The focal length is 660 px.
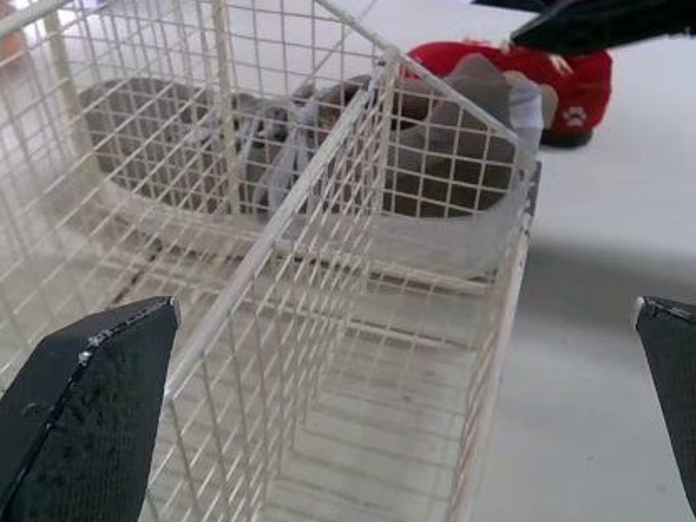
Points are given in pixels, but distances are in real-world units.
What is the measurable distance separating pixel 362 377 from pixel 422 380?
27 mm

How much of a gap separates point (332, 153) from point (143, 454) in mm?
132

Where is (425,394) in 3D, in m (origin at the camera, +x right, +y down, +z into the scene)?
(0.034, 0.058, 0.290)

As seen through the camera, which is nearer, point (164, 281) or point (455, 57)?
point (164, 281)

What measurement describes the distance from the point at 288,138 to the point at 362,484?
0.175m

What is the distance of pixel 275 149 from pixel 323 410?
0.142m

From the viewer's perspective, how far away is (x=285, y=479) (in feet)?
0.836

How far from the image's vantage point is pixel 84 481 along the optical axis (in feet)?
0.220

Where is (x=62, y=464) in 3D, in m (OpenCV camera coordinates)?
(-0.027, 0.020, 0.063)

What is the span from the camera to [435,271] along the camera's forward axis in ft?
1.121

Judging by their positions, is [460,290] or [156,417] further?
[460,290]

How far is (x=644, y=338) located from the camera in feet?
0.320

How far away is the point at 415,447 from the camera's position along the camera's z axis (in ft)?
0.884

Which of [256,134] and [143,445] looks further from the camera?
[256,134]

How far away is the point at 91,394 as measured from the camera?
0.227ft

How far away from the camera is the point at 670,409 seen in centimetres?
9.1

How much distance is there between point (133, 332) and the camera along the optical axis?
3.29 inches

